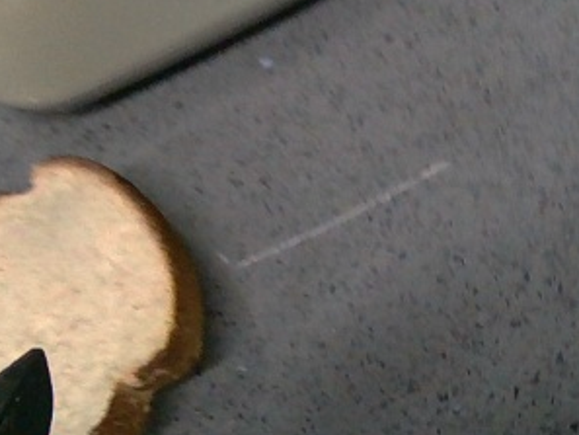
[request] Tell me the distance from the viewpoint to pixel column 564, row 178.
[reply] approx. 0.255 metres
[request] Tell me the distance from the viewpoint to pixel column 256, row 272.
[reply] approx. 0.272 metres
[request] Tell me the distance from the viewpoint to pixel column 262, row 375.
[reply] approx. 0.256 metres
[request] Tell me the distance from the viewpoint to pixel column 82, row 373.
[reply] approx. 0.235 metres
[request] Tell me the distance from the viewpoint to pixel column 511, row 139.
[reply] approx. 0.266 metres
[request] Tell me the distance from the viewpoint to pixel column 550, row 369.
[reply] approx. 0.233 metres
